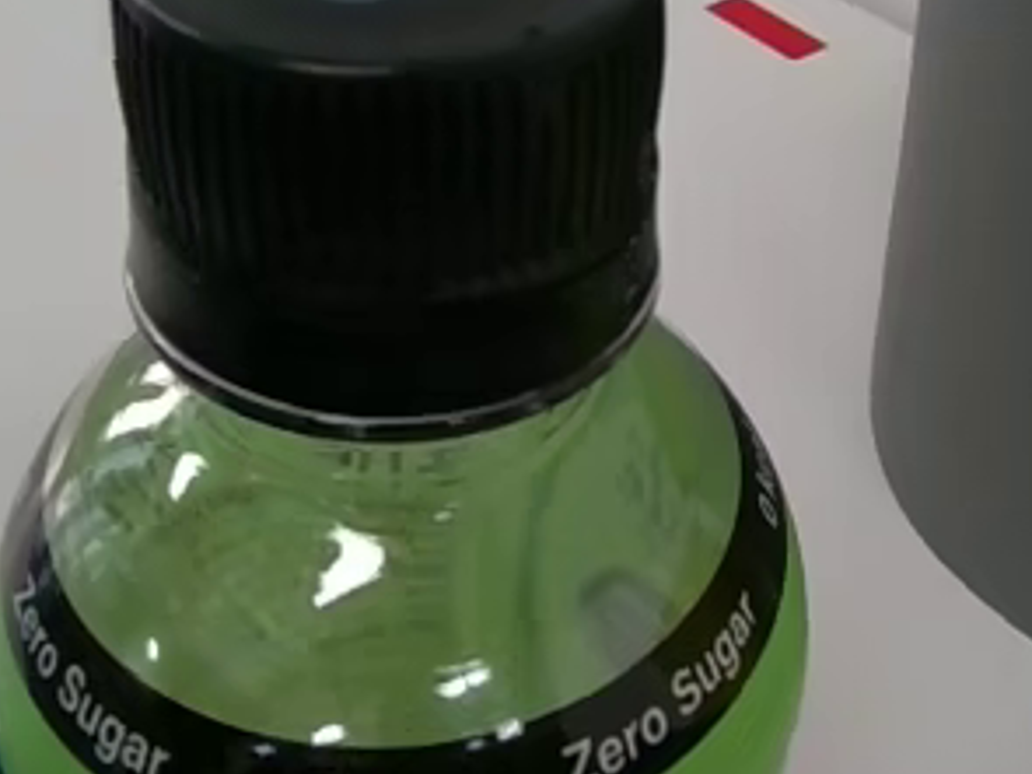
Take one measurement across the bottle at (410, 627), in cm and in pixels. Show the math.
Actual size ~ 5.7 cm
Edge pixels: (3, 550), (800, 701)
Size in pixels = sqrt((800 - 3)**2 + (701 - 550)**2) = 811 px
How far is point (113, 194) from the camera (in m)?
0.39
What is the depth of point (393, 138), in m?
0.07
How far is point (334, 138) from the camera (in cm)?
6.5
